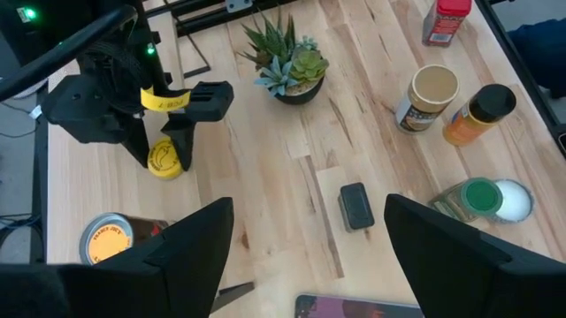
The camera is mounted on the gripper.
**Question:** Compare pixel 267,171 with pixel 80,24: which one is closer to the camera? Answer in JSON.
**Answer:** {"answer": "pixel 80,24"}

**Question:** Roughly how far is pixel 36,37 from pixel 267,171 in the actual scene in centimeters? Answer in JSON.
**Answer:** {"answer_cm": 34.3}

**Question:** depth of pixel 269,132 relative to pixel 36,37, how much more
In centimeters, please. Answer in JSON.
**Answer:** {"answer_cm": 32.7}

